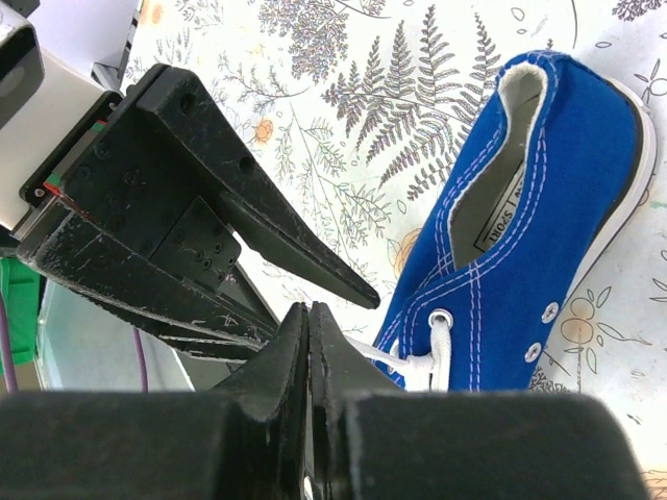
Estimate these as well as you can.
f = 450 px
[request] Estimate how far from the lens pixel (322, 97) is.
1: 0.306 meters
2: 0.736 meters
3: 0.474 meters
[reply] 1: 0.306 meters
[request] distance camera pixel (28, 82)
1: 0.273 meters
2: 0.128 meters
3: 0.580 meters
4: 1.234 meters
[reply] 2: 0.128 meters
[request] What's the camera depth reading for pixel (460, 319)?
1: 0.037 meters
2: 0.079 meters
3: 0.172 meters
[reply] 3: 0.172 meters
